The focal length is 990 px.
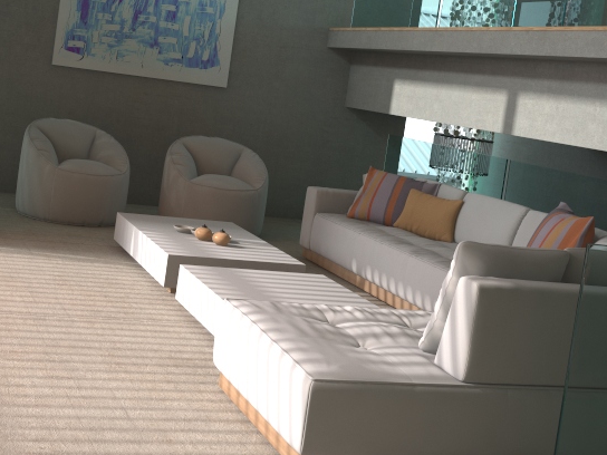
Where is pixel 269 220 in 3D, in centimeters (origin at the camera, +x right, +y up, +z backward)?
(-34, 7, -974)

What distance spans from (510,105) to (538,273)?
388 centimetres

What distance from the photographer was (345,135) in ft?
33.3

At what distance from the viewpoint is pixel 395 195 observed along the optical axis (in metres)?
7.49

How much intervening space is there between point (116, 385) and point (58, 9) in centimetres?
551

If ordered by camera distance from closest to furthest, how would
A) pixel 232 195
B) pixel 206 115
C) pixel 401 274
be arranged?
pixel 401 274 → pixel 232 195 → pixel 206 115

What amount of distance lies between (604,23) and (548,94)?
0.76m

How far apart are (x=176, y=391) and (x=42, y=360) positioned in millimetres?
626

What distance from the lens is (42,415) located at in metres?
3.71

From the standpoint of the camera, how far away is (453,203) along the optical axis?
724cm

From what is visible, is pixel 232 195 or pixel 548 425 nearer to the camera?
pixel 548 425

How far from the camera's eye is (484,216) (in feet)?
22.7

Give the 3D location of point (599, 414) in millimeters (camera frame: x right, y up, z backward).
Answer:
(957, -599, -3404)

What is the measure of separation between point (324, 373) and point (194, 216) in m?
4.73

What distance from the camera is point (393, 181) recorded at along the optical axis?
24.8 feet

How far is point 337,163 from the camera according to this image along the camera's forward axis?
33.4 ft

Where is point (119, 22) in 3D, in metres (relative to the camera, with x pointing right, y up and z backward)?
(-1.72, 1.91, -9.01)

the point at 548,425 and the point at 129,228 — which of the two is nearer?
the point at 548,425

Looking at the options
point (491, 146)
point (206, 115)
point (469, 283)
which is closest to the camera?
point (469, 283)

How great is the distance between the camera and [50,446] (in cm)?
344

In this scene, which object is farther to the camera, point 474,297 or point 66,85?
point 66,85

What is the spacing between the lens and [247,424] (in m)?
4.00

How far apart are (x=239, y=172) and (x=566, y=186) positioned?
2685mm
